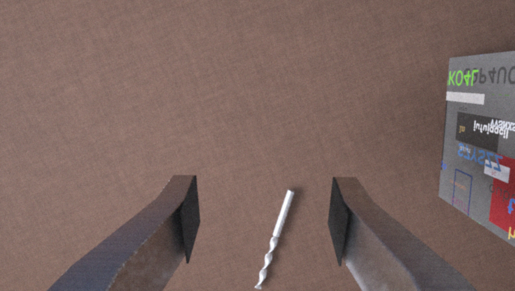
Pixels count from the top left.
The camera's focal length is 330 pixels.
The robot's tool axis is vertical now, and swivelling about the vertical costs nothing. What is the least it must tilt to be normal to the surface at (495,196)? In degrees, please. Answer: 90
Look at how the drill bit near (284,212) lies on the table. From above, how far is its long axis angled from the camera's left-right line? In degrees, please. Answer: 73
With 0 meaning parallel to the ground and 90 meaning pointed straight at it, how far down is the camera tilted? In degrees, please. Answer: 79
